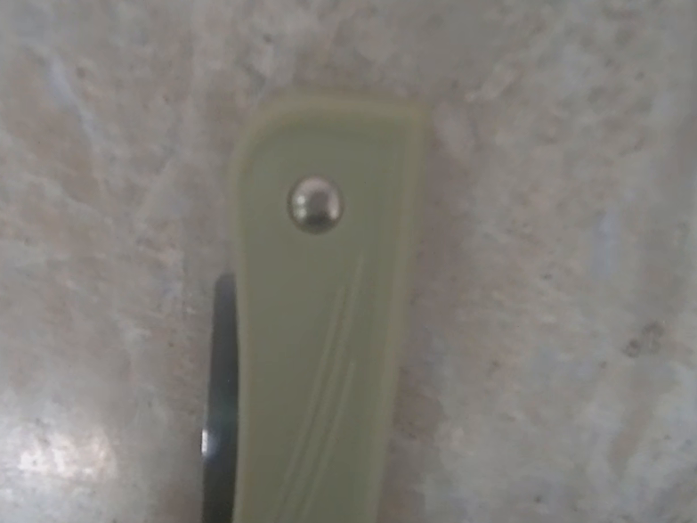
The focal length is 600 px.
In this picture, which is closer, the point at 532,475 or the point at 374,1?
the point at 374,1

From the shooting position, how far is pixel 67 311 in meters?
0.075

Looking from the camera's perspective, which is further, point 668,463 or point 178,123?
point 668,463

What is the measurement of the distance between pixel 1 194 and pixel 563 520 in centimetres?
9.0

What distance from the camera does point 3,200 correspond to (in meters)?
0.070

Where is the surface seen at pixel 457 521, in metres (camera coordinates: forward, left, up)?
(0.092, -0.016, -0.037)

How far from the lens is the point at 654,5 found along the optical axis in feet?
0.240

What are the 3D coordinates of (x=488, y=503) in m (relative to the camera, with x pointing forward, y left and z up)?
(0.091, -0.020, -0.034)

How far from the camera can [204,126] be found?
0.232 feet

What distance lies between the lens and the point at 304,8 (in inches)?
2.69

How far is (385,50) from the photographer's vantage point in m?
0.071

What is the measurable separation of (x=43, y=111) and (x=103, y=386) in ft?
0.112

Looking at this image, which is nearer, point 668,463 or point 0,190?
point 0,190

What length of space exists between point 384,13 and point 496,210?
2.6cm

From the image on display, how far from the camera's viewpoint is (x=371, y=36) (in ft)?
0.230

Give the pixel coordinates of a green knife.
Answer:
[313, 425]

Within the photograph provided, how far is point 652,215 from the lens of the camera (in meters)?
0.081

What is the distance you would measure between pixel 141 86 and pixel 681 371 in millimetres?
80
